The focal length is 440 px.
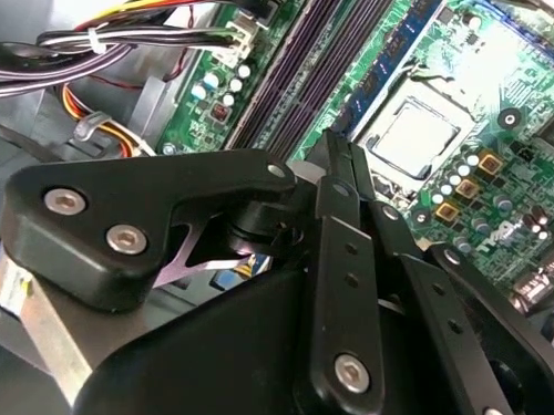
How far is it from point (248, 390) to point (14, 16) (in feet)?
0.88

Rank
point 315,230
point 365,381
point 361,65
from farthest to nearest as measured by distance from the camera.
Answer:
1. point 361,65
2. point 315,230
3. point 365,381

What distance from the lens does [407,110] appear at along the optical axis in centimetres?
22.3

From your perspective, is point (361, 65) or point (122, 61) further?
point (122, 61)

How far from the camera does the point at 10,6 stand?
9.58 inches

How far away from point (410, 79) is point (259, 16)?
3.24 inches

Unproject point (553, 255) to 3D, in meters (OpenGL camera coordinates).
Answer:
(0.169, -0.029, -0.259)

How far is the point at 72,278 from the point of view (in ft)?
0.23

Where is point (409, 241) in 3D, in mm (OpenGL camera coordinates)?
(36, -9, -117)

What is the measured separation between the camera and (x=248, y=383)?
6.4cm

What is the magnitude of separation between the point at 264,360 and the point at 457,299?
0.05 m

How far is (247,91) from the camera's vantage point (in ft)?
0.75

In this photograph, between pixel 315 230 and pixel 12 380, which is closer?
pixel 315 230

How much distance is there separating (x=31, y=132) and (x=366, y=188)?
6.72 inches

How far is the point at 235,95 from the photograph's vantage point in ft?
0.75

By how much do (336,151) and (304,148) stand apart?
0.318ft

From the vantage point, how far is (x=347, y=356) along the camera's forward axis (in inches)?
2.59

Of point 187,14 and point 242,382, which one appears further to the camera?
point 187,14

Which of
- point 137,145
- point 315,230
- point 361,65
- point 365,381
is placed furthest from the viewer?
point 137,145

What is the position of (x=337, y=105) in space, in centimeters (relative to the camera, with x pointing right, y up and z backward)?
(3.2, 5.4, -23.0)

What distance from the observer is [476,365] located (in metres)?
0.07

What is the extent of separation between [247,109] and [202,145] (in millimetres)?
42

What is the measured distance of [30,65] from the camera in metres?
0.17
